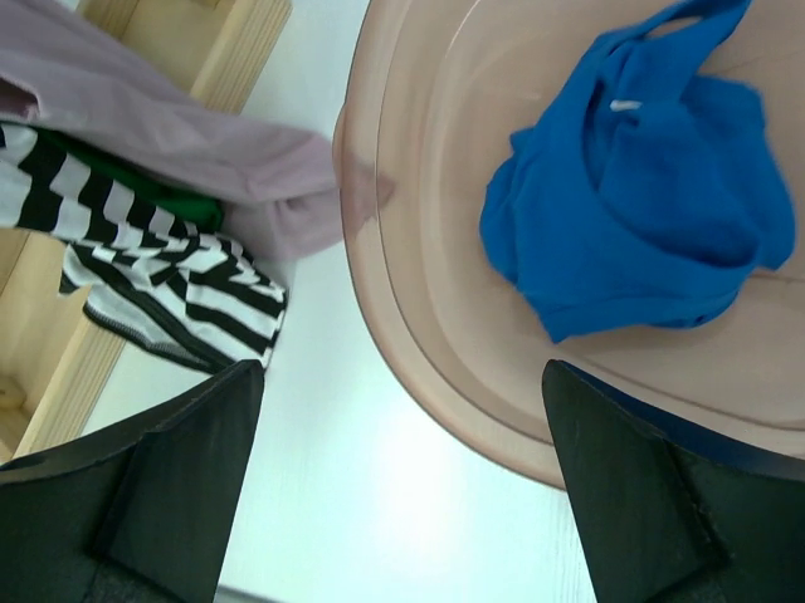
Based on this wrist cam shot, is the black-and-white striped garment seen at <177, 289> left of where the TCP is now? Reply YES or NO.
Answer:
YES
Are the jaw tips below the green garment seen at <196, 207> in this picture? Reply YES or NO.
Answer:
YES
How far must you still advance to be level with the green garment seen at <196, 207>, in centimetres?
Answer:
28 cm
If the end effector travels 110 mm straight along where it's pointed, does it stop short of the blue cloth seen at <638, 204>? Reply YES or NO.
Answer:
YES
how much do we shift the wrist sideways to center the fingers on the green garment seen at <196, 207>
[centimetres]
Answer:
Left: 19 cm
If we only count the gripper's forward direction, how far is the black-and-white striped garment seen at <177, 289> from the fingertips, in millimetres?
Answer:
251 mm
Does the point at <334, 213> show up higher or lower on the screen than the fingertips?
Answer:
Higher
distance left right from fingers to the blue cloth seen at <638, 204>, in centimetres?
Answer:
Right: 15 cm
